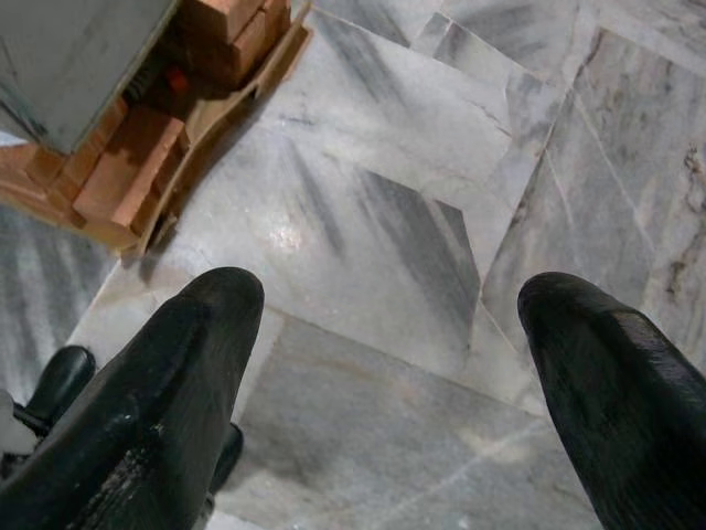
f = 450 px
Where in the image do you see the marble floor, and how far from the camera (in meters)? (364,220), 0.820 metres
